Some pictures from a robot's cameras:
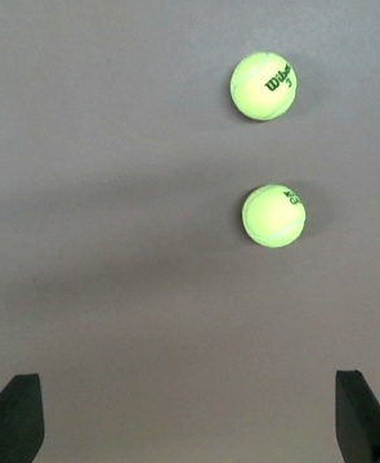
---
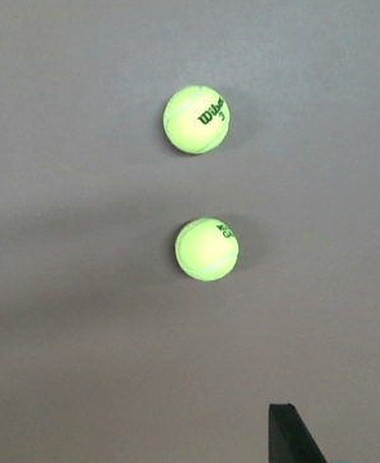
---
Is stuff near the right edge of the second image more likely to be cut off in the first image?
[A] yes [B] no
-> [A]
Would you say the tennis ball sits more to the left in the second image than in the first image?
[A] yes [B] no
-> [A]
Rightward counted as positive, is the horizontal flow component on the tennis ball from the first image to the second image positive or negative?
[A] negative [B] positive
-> [A]
